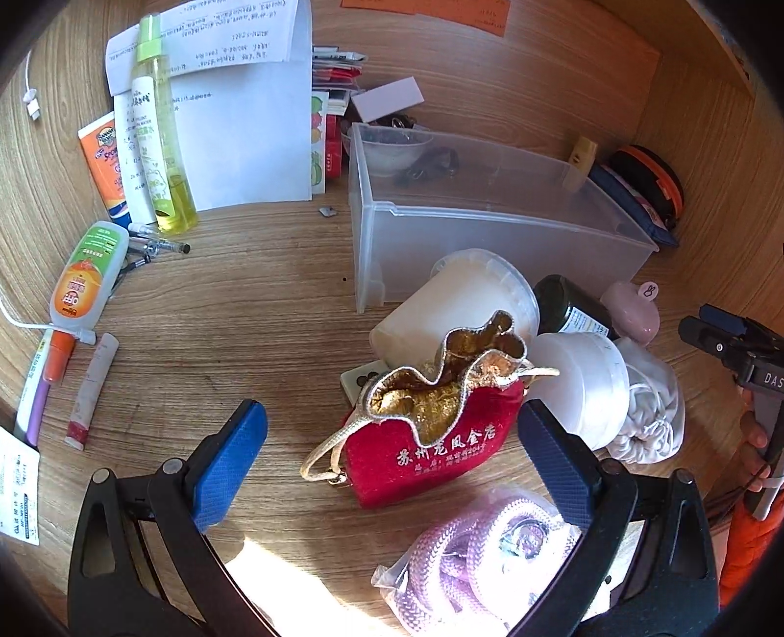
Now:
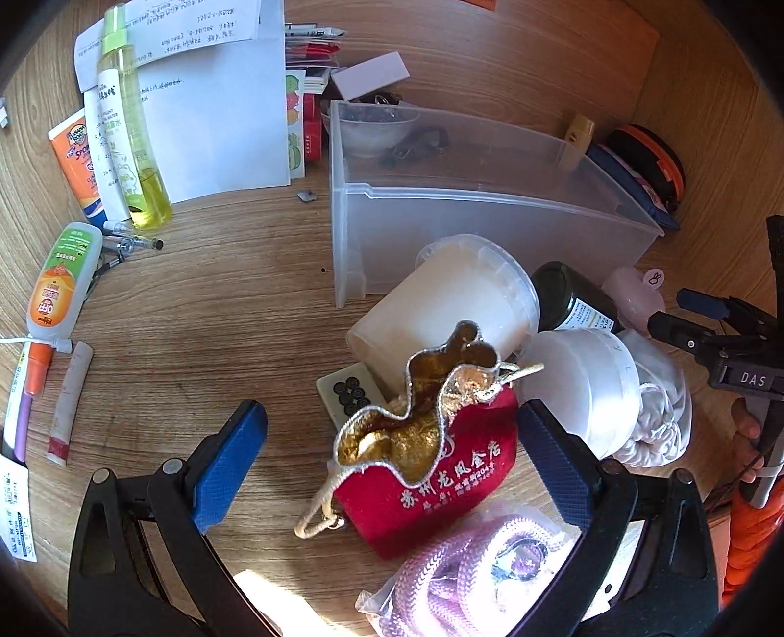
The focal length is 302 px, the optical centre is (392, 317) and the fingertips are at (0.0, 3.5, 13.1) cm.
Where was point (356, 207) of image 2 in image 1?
[381, 222]
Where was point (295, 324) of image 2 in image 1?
[318, 326]
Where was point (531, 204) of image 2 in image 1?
[536, 223]
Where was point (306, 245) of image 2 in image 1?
[328, 256]
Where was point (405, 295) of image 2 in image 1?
[421, 300]
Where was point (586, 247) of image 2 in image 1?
[585, 262]
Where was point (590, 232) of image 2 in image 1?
[589, 249]
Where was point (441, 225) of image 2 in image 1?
[454, 240]
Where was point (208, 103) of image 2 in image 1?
[238, 117]
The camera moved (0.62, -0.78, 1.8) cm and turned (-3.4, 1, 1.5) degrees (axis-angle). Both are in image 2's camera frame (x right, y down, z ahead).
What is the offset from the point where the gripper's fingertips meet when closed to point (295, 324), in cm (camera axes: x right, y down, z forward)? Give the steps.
In image 1: (318, 326)
Lens distortion: too large to triangulate
Estimated depth ≈ 16.2 cm
Right of the camera ≈ -5.4 cm
Down from the camera ≈ 0.4 cm
Offset = (right, down, depth) - fingertips = (-5.4, 0.4, 16.2) - (0.0, 3.5, 13.1) = (-5.4, -3.1, 3.1) cm
Between the fingers? no
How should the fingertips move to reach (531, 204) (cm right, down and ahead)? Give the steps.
In image 1: (536, 223)
Lens distortion: too large to triangulate
Estimated depth ≈ 13.3 cm
Right of the camera ≈ 7.0 cm
Down from the camera ≈ -5.7 cm
Offset = (right, down, depth) - fingertips = (7.0, -5.7, 13.3) - (0.0, 3.5, 13.1) = (7.0, -9.2, 0.2) cm
Between the fingers? no
